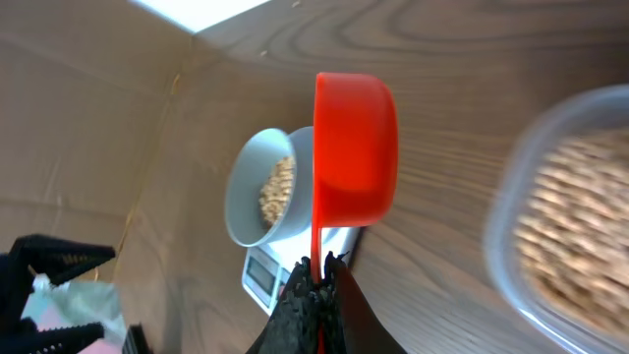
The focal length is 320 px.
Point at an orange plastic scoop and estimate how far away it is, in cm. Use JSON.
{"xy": [355, 146], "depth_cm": 10.0}
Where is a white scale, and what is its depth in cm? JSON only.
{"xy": [271, 259], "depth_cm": 37.5}
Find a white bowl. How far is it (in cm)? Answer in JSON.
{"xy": [271, 146], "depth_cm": 34.7}
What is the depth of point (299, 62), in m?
0.480
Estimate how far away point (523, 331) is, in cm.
20.1
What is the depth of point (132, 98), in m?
0.926
